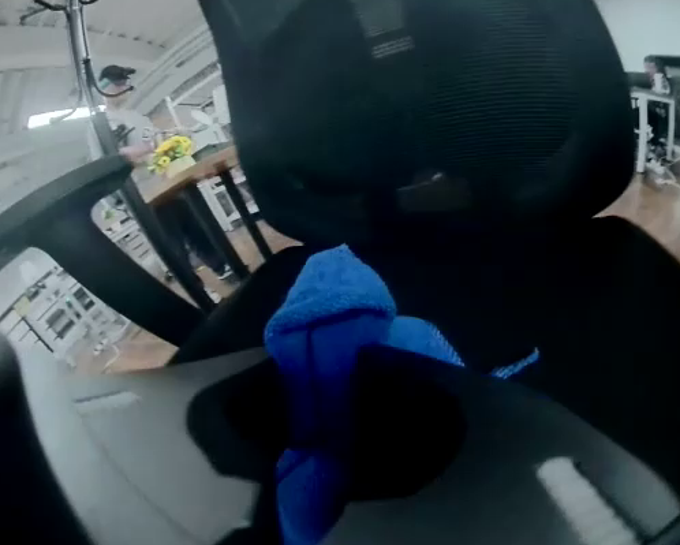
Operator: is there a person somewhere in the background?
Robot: yes, someone wearing a dark cap is standing in the background on the left.
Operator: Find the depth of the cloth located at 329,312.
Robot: 3.2 inches.
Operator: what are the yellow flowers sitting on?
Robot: a wooden table
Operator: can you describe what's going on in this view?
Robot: a gripper is reaching toward a black office chair, with a bright blue cloth bunched up between its jaws and the seat. behind the chair there's a room with a wooden floor, a person near a table with yellow flowers, and some white furniture and shelves.
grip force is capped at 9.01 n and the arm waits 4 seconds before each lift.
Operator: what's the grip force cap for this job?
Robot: the grip force is capped at 9.01 n.
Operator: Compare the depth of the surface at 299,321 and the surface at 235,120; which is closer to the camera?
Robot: That's the surface at 299,321.
